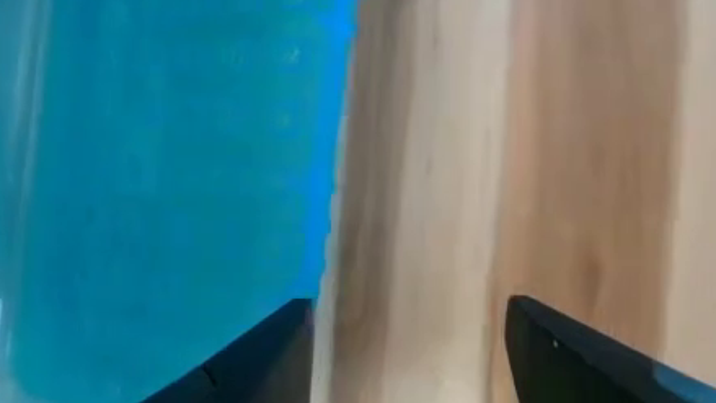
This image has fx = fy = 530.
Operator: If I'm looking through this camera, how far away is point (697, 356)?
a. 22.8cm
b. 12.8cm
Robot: b.
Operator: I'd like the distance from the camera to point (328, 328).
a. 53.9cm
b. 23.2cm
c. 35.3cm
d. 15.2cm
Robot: d.
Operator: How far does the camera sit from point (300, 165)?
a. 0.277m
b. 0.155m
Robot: b.
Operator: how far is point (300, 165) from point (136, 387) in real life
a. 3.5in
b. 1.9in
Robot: a.
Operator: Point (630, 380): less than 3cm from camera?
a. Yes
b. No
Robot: b.
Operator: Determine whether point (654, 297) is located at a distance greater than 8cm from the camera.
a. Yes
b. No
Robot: a.
